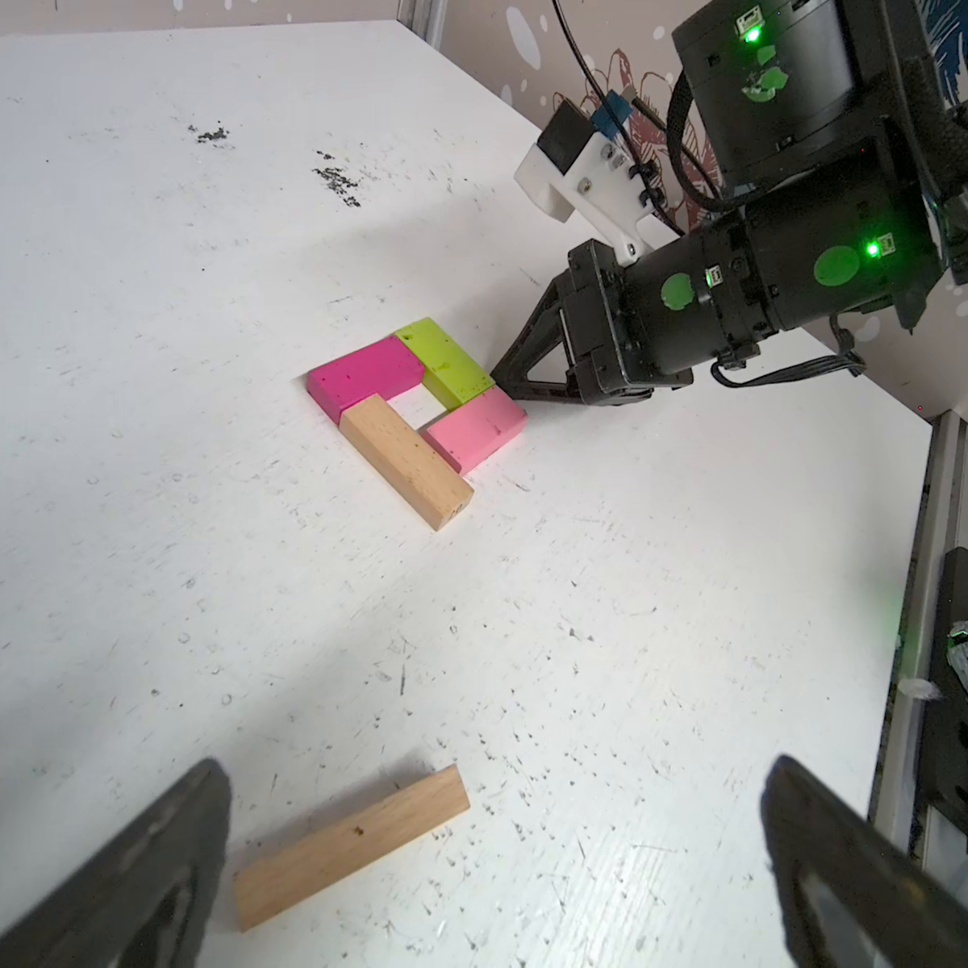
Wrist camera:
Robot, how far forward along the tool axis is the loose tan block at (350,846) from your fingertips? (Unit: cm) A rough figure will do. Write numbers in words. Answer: Four centimetres
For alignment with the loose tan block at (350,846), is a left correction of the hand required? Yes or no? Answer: Yes
